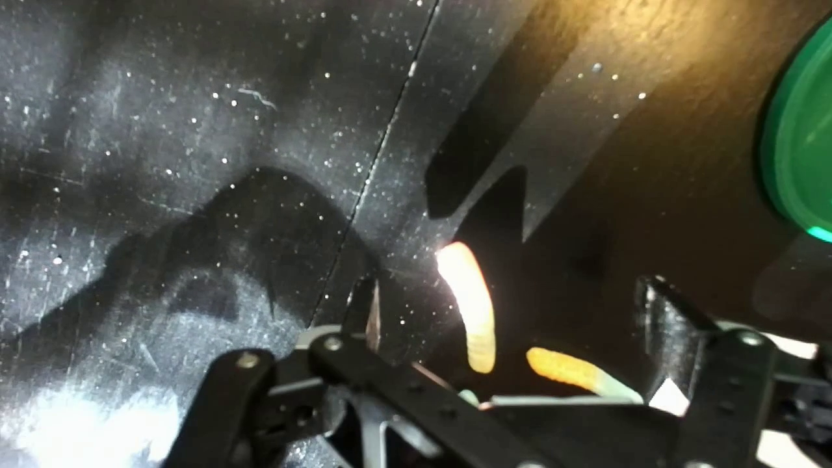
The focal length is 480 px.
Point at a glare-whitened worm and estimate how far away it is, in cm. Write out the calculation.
Pixel: (474, 305)
Opposite edges: (459, 311), (491, 300)
Apparent size = √((491 − 459)² + (311 − 300)²) = 34 px
True size ≈ 1.2 cm
Depth = focal length × true size ÷ apparent size = 480 × 1.2 ÷ 34 = 16.9 cm
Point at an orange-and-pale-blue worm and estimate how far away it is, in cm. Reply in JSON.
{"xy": [578, 371], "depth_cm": 18.4}
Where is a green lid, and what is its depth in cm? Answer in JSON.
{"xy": [803, 137], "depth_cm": 15.5}
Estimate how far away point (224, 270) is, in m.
0.17
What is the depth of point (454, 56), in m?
0.14
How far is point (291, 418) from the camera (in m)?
0.11
